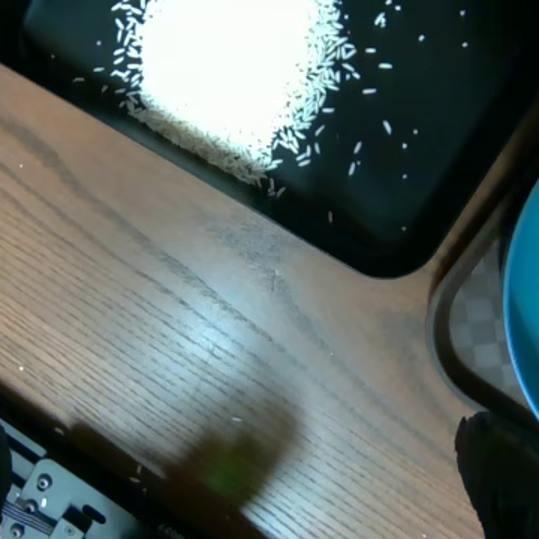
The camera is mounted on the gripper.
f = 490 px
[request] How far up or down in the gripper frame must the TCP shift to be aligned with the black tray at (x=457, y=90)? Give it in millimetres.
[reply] 47mm up
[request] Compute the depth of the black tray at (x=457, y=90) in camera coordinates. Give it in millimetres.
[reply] about 242mm
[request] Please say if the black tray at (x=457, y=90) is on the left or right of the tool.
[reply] right
